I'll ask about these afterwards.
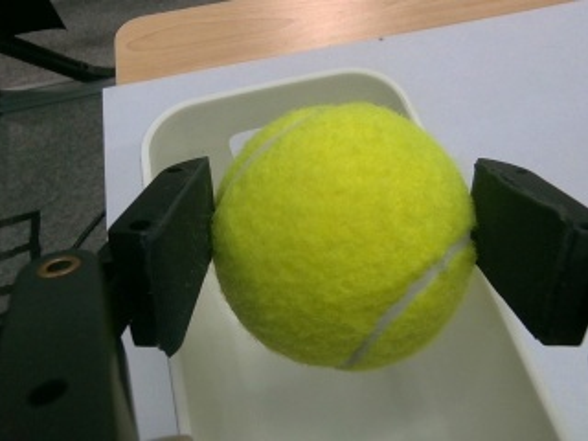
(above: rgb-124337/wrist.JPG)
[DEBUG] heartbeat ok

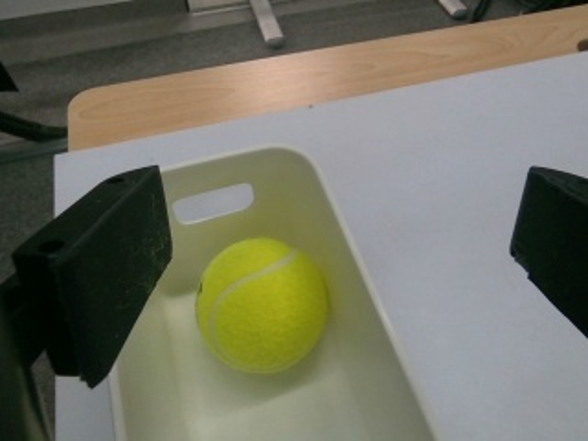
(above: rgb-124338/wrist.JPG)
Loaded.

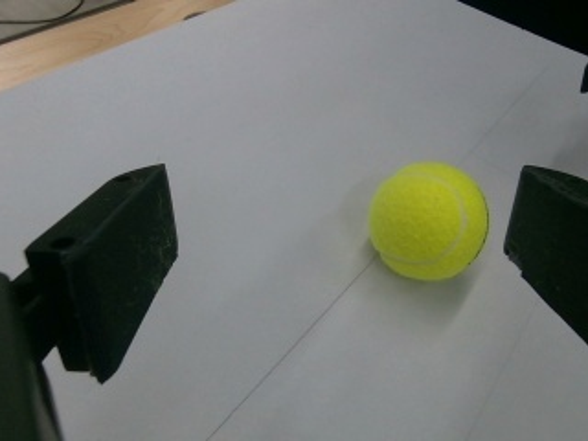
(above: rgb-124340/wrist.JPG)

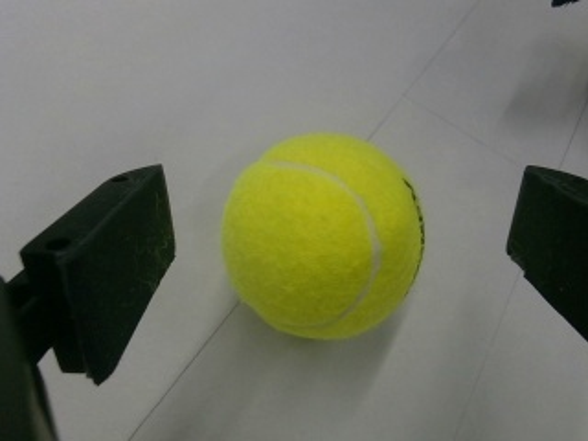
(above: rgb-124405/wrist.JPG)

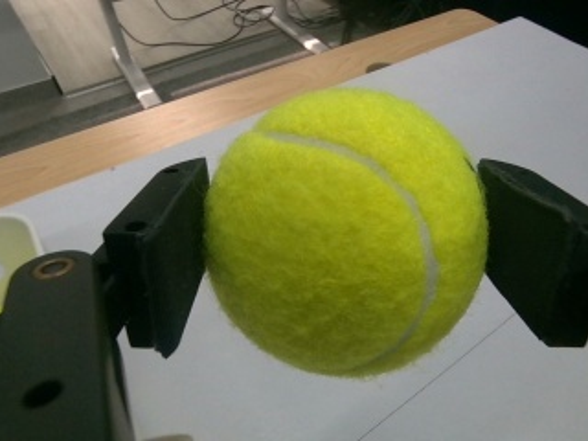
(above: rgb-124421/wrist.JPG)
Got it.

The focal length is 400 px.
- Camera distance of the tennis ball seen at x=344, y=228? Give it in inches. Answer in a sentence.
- That's 3.1 in.
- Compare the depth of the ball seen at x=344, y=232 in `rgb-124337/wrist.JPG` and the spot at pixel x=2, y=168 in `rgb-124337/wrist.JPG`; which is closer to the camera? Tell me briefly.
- The ball seen at x=344, y=232 in `rgb-124337/wrist.JPG`, I think.
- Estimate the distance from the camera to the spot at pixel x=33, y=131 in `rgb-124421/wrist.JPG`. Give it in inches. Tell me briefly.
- 56.1 in or so.
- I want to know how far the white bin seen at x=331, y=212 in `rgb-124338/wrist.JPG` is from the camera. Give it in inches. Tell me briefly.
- Roughly 6.7 in from the viewpoint.
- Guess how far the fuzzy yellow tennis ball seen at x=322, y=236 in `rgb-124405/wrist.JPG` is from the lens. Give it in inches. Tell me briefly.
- Maybe 4.0 in.
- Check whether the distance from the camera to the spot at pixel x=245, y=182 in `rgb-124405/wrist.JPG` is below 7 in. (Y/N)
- Y
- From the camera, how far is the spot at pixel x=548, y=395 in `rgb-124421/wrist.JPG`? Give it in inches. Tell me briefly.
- About 9.2 in from the camera.
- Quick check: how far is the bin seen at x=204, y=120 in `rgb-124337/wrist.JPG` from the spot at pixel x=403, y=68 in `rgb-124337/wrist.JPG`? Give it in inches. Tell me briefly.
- About 6.9 in apart.
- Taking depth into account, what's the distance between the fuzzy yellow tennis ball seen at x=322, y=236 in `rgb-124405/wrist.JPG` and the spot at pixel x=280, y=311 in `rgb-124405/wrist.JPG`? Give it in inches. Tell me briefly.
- About 1.0 in apart.
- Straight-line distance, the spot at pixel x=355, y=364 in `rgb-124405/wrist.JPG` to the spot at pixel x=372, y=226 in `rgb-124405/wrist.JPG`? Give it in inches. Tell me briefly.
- Roughly 2.6 in in a straight line.
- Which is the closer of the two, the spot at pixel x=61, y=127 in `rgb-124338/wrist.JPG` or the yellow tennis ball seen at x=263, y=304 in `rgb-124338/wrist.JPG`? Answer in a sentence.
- The yellow tennis ball seen at x=263, y=304 in `rgb-124338/wrist.JPG` is closer to the camera.
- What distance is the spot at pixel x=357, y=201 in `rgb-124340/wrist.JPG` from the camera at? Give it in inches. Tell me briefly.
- About 10.5 in.
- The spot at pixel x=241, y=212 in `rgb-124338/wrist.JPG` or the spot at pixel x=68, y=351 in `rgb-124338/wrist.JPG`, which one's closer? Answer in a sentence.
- That would be the spot at pixel x=68, y=351 in `rgb-124338/wrist.JPG`.
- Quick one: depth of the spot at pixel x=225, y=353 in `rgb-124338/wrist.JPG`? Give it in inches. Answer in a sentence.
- The camera is 7.7 in from the spot at pixel x=225, y=353 in `rgb-124338/wrist.JPG`.
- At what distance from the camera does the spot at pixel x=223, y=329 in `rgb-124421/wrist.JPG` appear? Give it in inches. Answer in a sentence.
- I'd estimate 10.1 in.
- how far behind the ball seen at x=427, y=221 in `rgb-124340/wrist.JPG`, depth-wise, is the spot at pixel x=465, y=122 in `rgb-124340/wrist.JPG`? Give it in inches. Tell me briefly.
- By about 5.6 in.
